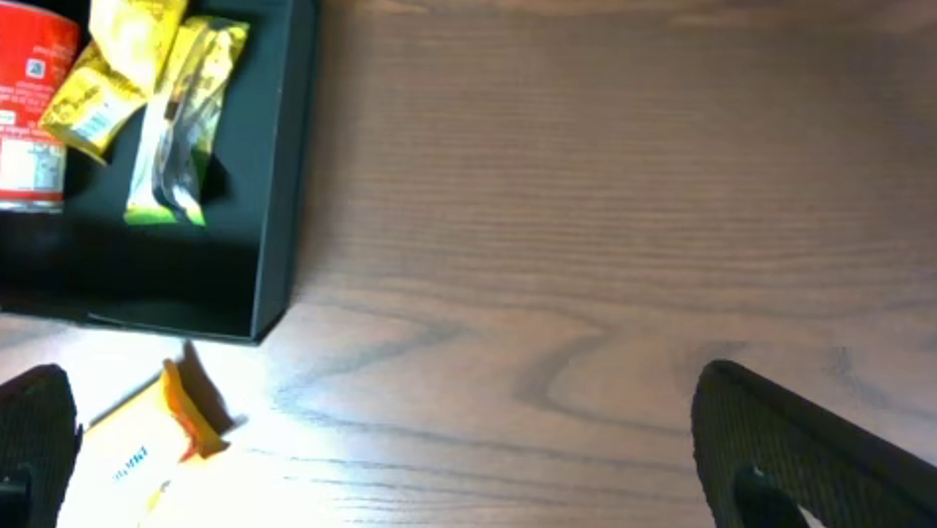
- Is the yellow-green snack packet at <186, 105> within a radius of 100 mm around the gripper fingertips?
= No.
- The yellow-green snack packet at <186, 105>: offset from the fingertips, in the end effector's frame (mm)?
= left by 99, down by 32, forward by 244
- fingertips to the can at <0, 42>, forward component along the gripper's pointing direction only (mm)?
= 229
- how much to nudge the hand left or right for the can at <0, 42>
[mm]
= left by 180
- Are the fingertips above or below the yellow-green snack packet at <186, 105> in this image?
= Below.
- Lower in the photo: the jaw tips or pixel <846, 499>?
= Pixel <846, 499>.
